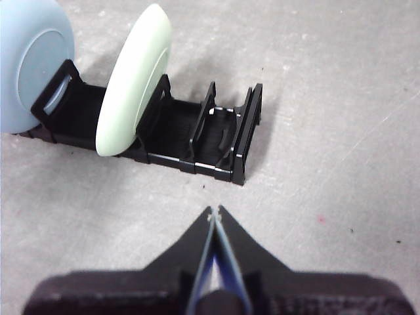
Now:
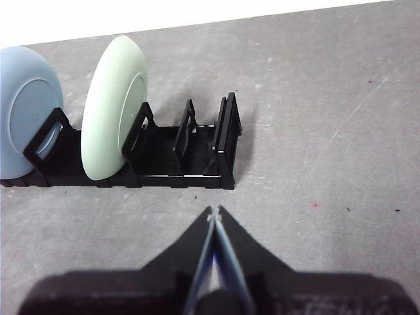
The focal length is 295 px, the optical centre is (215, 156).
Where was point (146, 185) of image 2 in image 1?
[154, 163]
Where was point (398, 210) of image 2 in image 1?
[399, 241]
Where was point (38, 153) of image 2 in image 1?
[45, 108]
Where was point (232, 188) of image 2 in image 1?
[242, 184]
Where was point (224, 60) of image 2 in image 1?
[254, 25]
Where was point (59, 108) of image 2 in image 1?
[70, 60]
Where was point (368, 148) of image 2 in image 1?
[386, 168]
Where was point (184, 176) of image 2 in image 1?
[195, 164]
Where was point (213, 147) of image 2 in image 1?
[232, 148]
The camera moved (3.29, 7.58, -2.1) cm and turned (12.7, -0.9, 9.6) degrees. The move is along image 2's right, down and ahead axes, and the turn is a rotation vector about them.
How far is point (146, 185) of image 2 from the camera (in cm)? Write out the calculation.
Same point in image 1: (154, 163)
Lens distortion: small
Corrected for the turn = (154, 163) rotated by (-12.7, 0.9, -9.6) degrees = (164, 240)
Parallax in y = 240 - 185 = 55 px
Pixels from centre = 240 - 156 = 84 px
Depth = (focal length * move down - pixels from centre * move ahead) / parallax = (295 * 7.58 - 84 * (-2.1)) / 55 = (2236.1 - (-176.4)) / 55 = 2412.5 / 55 = 43.9 cm
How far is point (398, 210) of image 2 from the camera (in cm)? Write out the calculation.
Same point in image 1: (399, 241)
Lens distortion: small
Corrected for the turn = (399, 241) rotated by (-12.7, 0.9, -9.6) degrees = (440, 282)
Parallax in y = 282 - 210 = 72 px
Pixels from centre = 282 - 156 = 126 px
Depth = (focal length * move down - pixels from centre * move ahead) / parallax = (295 * 7.58 - 126 * (-2.1)) / 72 = (2236.1 - (-264.6)) / 72 = 2500.7 / 72 = 34.7 cm
